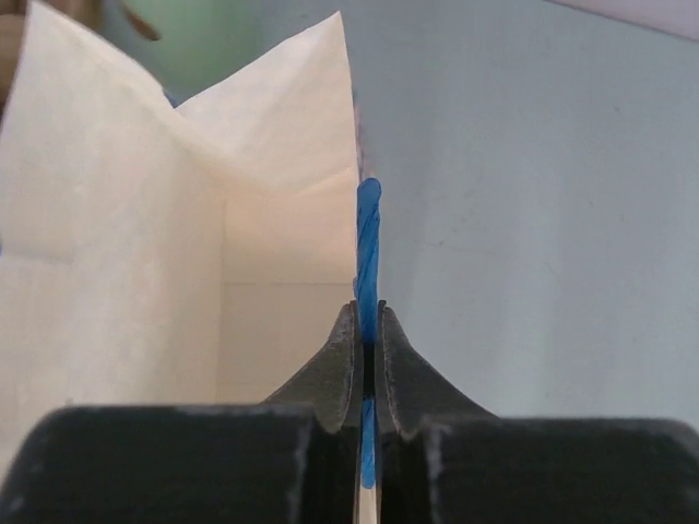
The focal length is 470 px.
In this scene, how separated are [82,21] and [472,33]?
1.264ft

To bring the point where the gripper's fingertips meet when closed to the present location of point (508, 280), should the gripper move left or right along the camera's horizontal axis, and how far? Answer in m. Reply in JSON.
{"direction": "right", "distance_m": 0.159}

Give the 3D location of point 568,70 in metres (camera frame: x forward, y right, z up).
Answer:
(0.521, 0.249, 0.218)

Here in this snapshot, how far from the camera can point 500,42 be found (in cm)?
51.8

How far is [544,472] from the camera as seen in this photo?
0.030 m

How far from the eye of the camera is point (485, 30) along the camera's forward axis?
51.9 cm

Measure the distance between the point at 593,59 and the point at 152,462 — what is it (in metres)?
0.626

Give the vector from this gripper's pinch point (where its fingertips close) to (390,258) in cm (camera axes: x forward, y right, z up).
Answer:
(32.4, 3.5, 2.1)

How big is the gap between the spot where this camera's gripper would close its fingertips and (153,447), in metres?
0.119

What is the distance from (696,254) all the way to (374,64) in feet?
1.359

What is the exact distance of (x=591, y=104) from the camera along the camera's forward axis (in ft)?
1.696

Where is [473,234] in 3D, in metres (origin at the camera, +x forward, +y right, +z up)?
(0.484, 0.129, 0.029)

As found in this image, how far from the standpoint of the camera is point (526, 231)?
1.605 feet

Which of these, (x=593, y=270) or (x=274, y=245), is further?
(x=593, y=270)

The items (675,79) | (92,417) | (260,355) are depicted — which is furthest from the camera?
(675,79)

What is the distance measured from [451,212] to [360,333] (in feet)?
1.278

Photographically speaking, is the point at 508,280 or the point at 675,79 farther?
the point at 675,79

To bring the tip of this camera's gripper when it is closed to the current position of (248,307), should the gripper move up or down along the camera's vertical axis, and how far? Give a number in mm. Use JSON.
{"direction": "down", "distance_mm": 26}

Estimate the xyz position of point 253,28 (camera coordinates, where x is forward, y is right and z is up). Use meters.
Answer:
(0.481, -0.097, 0.237)

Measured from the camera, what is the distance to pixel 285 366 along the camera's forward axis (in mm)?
449

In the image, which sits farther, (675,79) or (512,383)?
(675,79)

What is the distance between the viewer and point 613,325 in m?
0.483

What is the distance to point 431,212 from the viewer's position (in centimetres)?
48.4

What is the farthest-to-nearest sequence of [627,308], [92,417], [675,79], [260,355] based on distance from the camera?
[675,79], [627,308], [260,355], [92,417]

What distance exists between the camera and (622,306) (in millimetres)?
486

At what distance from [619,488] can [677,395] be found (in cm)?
57.3
